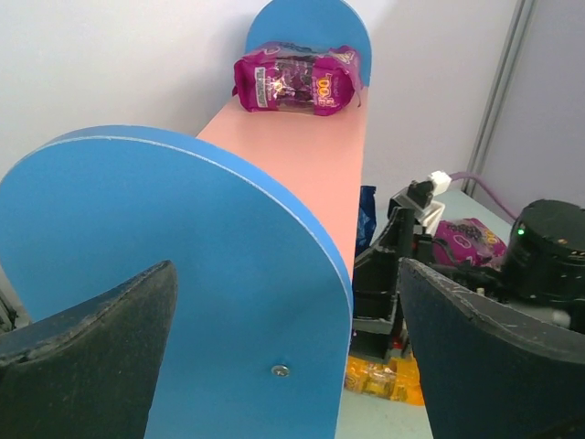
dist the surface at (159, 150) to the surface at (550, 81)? around 1005 millimetres
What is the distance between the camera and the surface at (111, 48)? around 615 millimetres
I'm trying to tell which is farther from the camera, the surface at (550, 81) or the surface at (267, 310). the surface at (550, 81)
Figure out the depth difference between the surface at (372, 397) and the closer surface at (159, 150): around 477 millimetres
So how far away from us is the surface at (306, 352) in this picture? around 214 millimetres
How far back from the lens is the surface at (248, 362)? around 228 millimetres
